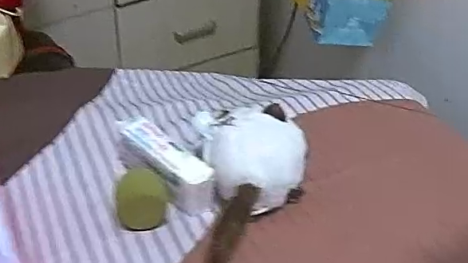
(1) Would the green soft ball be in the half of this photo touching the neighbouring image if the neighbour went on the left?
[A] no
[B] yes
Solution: [B] yes
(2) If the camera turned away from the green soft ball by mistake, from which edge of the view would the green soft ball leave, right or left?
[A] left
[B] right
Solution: [A] left
